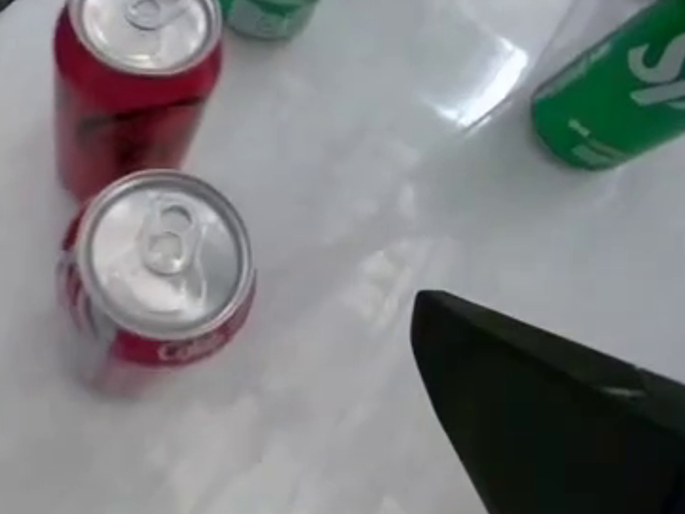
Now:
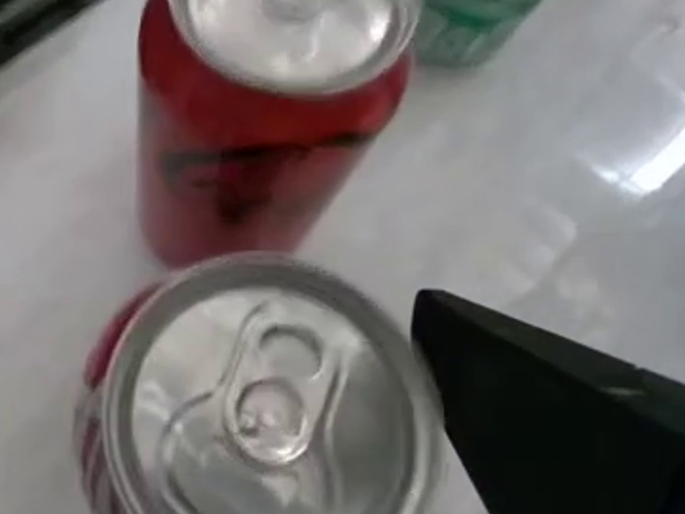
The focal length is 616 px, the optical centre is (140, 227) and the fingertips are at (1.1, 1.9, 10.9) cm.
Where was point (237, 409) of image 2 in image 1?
[149, 250]
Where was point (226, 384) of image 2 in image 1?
[141, 239]
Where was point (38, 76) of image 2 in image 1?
out of view
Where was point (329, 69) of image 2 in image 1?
[174, 58]
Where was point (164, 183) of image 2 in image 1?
[76, 141]
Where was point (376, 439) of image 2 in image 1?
[223, 256]
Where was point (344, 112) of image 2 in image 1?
[186, 84]
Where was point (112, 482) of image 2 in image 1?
[87, 294]
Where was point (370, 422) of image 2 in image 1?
[219, 250]
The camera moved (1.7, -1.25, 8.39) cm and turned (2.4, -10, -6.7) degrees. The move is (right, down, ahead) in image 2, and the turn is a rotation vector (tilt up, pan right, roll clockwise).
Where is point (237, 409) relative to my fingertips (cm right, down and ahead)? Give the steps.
Match in image 1: (149, 250)
Lens distortion: small
Without the rotation = (149, 250) rotated by (-2.4, 10, 6.7) degrees = (253, 284)
Shift in y = 284 - 409 = -125 px
Pixels from centre = 284 - 227 = 57 px
Depth = (focal length * move down - pixels from centre * move ahead) / shift = (616 * (-1.25) - 57 * 8.39) / (-125) = (-770 - 478.23) / (-125) = -1248.23 / (-125) = 10.0 cm
Right of the camera = (x - centre x) * depth / focal length = (237 - 140) * 10.0 / 616 = 1.6 cm
Down from the camera = (y - centre y) * depth / focal length = (409 - 227) * 10.0 / 616 = 3.0 cm
From the fingertips = (right, down, depth) - fingertips = (1.6, 3.0, 10.0) - (1.1, 1.9, 10.9) = (0.5, 1.1, -0.9) cm
Would the fingertips close on that exact spot? yes
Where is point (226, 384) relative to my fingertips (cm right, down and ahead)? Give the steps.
Match in image 1: (141, 239)
Lens distortion: small
Without the rotation = (141, 239) rotated by (-2.4, 10, 6.7) degrees = (247, 272)
Shift in y = 272 - 384 = -112 px
Pixels from centre = 272 - 227 = 45 px
Depth = (focal length * move down - pixels from centre * move ahead) / shift = (616 * (-1.25) - 45 * 8.39) / (-112) = (-770 - 377.55) / (-112) = -1147.55 / (-112) = 10.2 cm
Right of the camera = (x - centre x) * depth / focal length = (226 - 140) * 10.2 / 616 = 1.4 cm
Down from the camera = (y - centre y) * depth / focal length = (384 - 227) * 10.2 / 616 = 2.6 cm
From the fingertips = (right, down, depth) - fingertips = (1.4, 2.6, 10.2) - (1.1, 1.9, 10.9) = (0.3, 0.7, -0.7) cm
Would the fingertips close on that exact spot? yes
